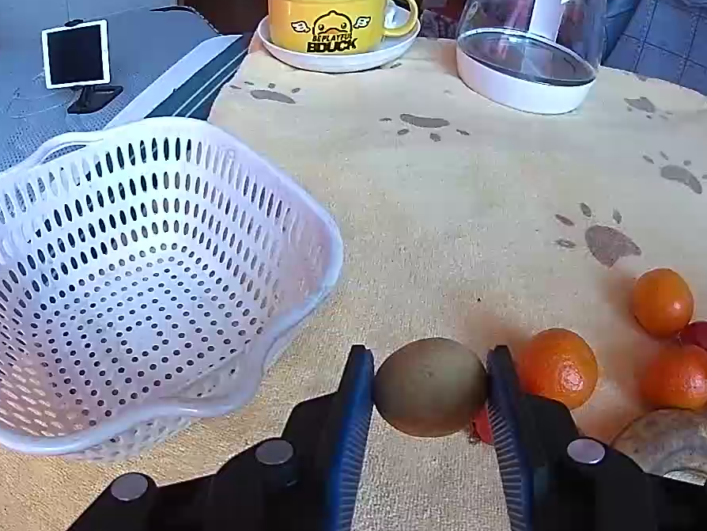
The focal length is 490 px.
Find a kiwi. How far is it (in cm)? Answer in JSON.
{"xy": [429, 388], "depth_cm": 11.1}
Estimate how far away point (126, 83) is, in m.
1.17
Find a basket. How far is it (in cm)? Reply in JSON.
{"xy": [131, 275], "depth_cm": 23.4}
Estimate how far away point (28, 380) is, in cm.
15.8
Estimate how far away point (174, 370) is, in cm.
20.0
